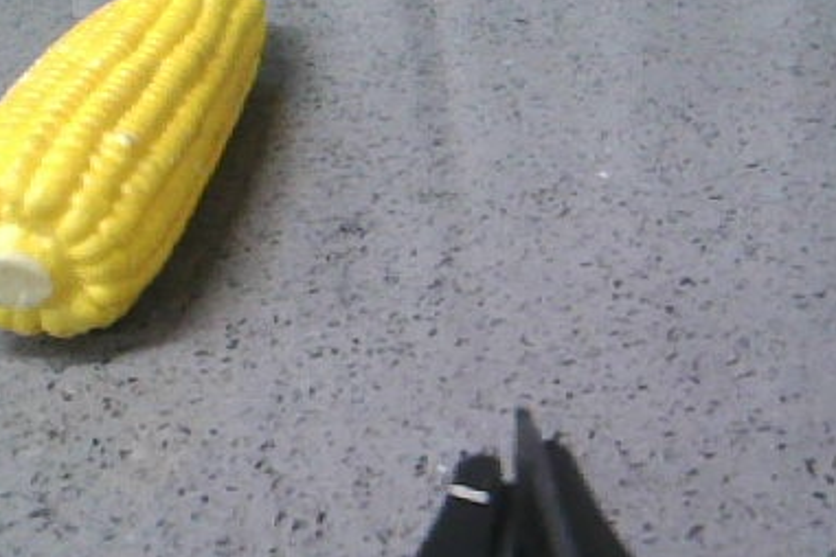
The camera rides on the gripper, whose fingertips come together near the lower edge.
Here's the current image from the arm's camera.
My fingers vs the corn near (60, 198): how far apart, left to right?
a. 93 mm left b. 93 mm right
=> a. 93 mm left
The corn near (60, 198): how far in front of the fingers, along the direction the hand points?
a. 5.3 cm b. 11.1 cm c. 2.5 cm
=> b. 11.1 cm
